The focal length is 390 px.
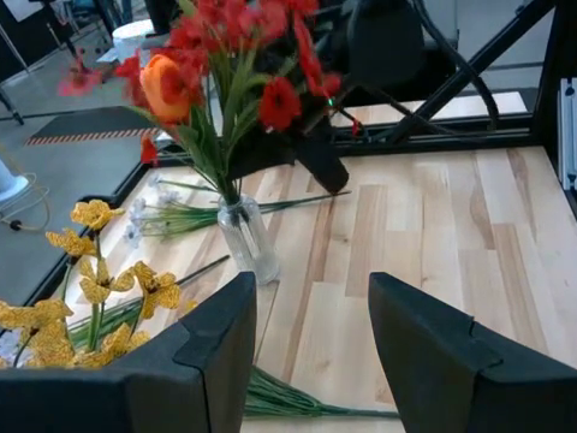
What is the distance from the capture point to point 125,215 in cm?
69.9

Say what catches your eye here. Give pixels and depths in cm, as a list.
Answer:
- ribbed vase (249,241): 44.1 cm

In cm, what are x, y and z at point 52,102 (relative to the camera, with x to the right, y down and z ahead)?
(-235.1, -112.9, 378.6)

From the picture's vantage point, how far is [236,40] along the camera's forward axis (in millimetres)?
289

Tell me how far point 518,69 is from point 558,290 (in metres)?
2.545

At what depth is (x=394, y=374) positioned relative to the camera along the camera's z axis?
8.8 cm

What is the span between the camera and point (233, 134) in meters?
0.330

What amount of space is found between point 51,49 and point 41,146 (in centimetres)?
242.9

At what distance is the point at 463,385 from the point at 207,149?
305mm

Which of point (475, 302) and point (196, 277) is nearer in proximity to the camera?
point (475, 302)

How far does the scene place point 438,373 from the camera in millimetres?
70

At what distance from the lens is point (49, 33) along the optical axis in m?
4.722

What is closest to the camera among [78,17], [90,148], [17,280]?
[17,280]

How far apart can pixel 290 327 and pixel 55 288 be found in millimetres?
393

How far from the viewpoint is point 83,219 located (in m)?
0.211

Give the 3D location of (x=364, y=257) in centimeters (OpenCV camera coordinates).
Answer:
(9.9, 5.4, 51.3)

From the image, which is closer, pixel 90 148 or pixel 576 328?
pixel 576 328

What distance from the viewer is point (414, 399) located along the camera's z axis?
0.260 feet
